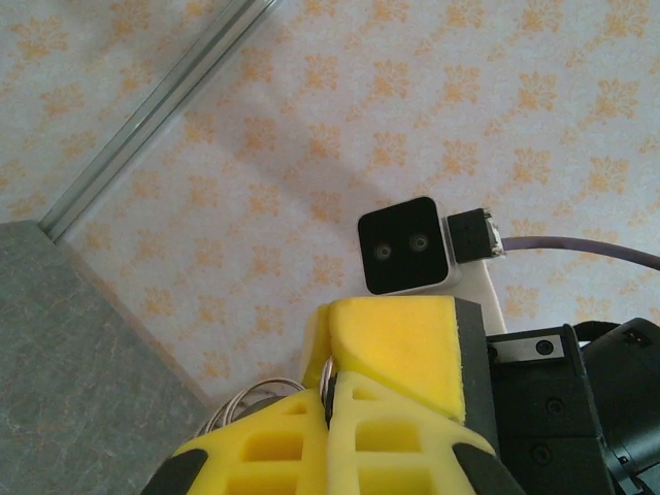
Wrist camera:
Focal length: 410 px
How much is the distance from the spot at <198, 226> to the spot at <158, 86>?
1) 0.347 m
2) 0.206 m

2)

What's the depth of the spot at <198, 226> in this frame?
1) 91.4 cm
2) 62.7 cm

2)

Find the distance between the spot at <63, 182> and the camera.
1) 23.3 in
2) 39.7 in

1)

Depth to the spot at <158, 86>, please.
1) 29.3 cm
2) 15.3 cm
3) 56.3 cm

3)

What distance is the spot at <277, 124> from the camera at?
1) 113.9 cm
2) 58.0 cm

2)

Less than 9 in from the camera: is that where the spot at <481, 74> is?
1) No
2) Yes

1)

